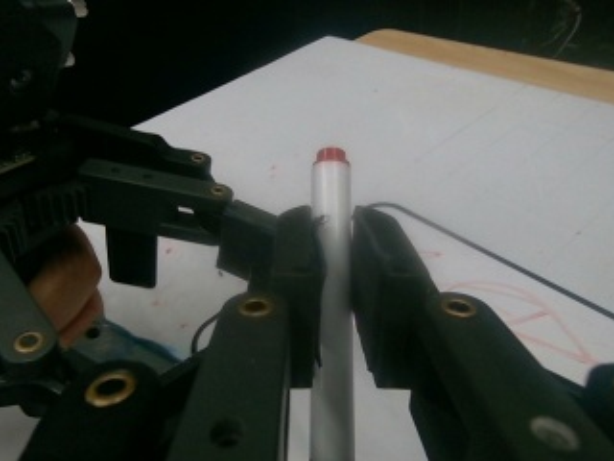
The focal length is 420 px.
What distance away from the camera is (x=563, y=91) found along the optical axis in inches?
15.56

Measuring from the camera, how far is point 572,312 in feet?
0.666

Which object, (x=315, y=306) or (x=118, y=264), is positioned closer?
(x=315, y=306)

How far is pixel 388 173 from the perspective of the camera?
314mm

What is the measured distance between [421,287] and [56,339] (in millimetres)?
73

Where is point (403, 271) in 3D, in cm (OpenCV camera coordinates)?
(1.8, 0.7, 7.6)

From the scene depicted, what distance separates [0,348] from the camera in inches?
3.11

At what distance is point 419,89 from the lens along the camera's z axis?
404 millimetres

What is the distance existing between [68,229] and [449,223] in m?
0.212

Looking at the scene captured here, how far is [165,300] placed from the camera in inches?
10.01

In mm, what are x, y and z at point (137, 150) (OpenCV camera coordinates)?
(-58, -27, 140)

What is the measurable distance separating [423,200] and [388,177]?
36 millimetres

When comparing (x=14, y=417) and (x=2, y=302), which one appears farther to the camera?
(x=14, y=417)

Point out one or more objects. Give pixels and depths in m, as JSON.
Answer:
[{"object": "marker", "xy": [330, 210], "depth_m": 0.103}]

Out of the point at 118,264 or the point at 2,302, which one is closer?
the point at 2,302

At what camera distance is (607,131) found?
310 millimetres

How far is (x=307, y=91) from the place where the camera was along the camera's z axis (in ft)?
1.446

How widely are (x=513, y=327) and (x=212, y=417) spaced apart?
190mm
